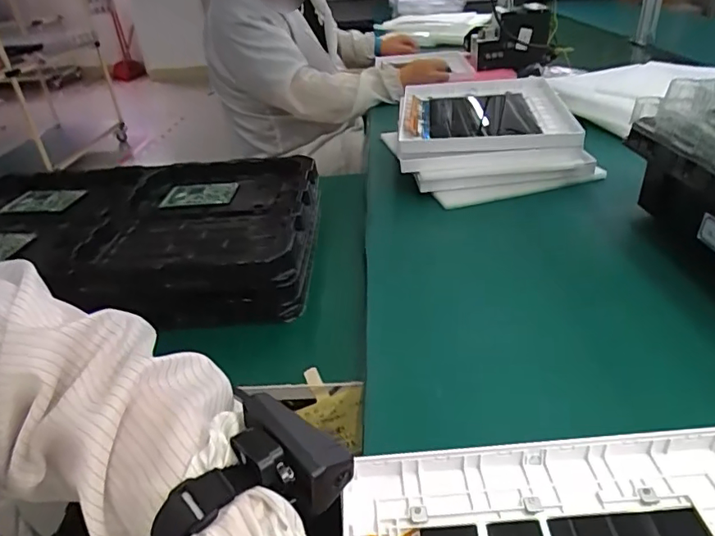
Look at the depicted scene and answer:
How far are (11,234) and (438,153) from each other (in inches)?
23.14

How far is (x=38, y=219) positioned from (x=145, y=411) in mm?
541

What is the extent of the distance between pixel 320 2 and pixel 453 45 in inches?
27.88

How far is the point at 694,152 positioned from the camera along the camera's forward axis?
50.1cm

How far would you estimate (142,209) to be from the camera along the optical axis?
0.703 meters

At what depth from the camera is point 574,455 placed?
33.9 cm

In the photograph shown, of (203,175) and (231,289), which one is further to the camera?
(203,175)

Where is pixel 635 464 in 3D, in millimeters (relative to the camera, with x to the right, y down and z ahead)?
(186, 131, 343)

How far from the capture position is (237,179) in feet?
2.597

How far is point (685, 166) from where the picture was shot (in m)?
0.511

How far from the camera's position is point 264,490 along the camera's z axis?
0.250 m

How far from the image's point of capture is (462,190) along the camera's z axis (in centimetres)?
77.4

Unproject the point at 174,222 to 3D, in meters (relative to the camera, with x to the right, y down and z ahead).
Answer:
(-0.240, -0.060, 0.673)

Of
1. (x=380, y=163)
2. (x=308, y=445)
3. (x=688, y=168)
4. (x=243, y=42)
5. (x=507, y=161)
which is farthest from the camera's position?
(x=243, y=42)

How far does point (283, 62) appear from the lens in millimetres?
1275

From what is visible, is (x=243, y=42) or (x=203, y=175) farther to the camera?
(x=243, y=42)

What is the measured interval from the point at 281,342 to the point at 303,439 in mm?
284

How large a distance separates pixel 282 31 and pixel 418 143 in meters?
0.821

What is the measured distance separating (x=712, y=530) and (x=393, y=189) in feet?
2.043

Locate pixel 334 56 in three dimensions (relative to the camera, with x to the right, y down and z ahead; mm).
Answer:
(-73, -688, 1674)

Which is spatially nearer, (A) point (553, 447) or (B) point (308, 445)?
(B) point (308, 445)

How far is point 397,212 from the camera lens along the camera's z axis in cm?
78.2

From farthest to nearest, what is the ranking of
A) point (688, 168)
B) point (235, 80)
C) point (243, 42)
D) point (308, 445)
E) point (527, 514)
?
point (235, 80)
point (243, 42)
point (688, 168)
point (527, 514)
point (308, 445)
